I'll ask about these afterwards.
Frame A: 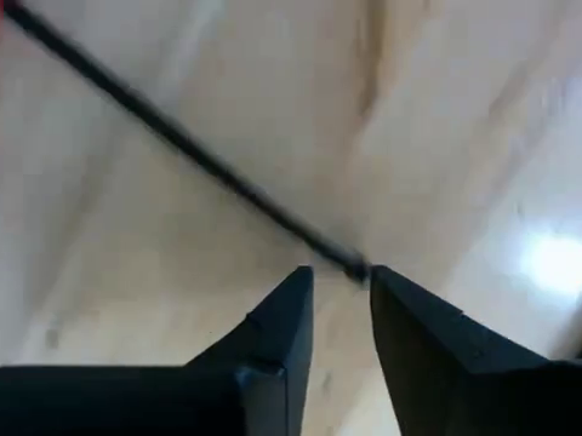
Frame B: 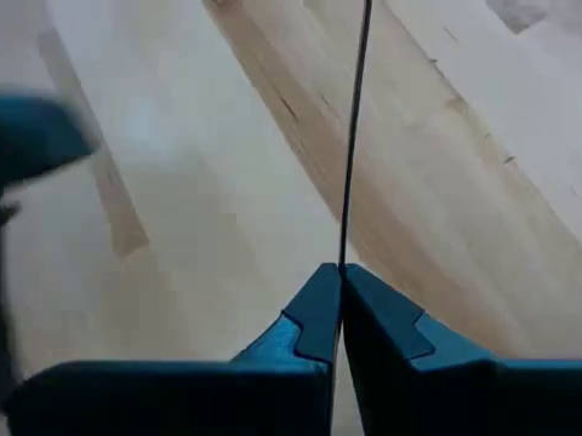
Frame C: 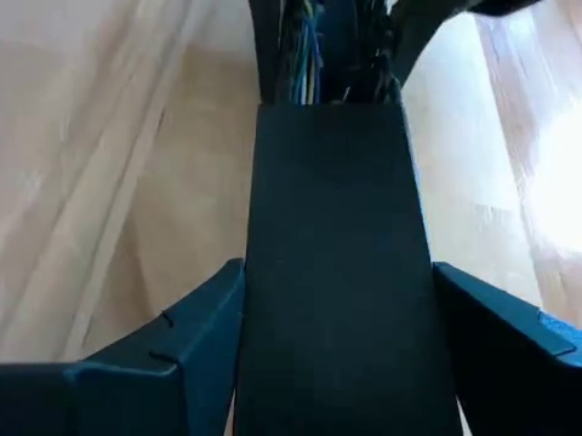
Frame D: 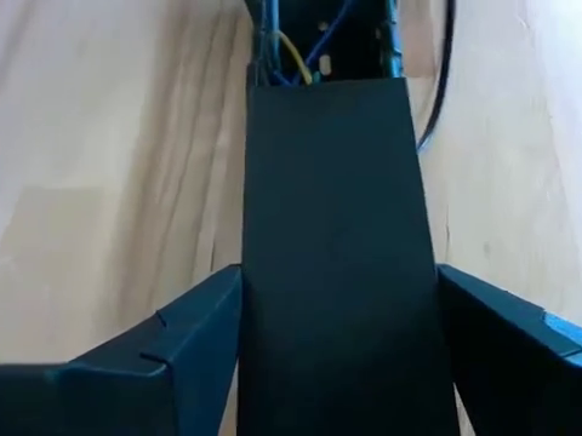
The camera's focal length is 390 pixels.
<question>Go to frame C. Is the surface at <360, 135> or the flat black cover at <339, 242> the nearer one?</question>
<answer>The flat black cover at <339, 242>.</answer>
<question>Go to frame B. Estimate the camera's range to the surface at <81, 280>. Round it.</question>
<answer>0.21 meters.</answer>
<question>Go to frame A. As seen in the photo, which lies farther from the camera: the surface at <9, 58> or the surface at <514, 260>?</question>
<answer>The surface at <514, 260>.</answer>
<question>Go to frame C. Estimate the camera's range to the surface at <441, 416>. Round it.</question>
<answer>0.08 meters.</answer>
